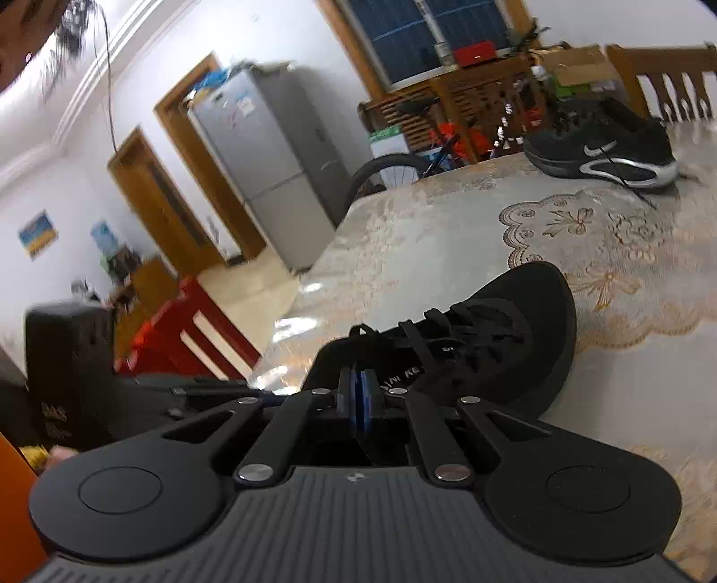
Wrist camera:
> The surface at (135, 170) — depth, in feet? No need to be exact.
about 10 ft
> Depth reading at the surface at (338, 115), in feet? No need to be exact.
about 7 ft
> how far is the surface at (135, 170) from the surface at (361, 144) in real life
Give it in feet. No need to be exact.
about 9 ft
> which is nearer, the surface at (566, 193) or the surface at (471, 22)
the surface at (566, 193)
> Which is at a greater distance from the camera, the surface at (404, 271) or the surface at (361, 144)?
the surface at (361, 144)
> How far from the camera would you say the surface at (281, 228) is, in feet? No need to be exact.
about 8 ft
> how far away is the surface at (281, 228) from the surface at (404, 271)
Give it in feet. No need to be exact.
about 6 ft
